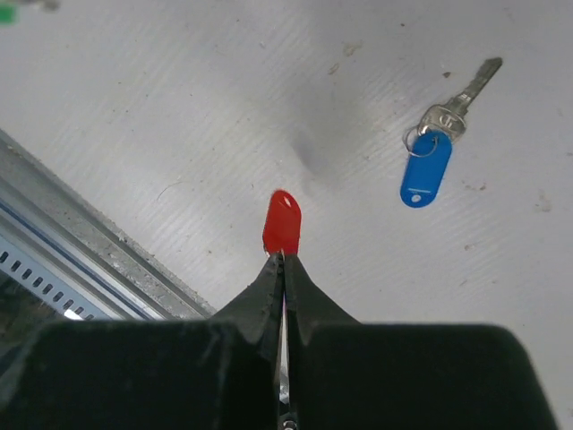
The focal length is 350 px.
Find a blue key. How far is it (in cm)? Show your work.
Pixel: (431, 154)
Edge pixels: (412, 207), (438, 131)
Apparent span = sqrt((438 - 412)**2 + (207 - 131)**2) = 80 px
True span ~ 4.9 cm
Depth = focal length * true span / apparent span = 350 * 4.9 / 80 = 21.4 cm
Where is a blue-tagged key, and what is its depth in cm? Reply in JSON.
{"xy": [442, 124], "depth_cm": 19.6}
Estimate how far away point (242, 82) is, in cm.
20.1
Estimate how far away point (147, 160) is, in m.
0.233
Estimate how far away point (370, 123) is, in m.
0.203
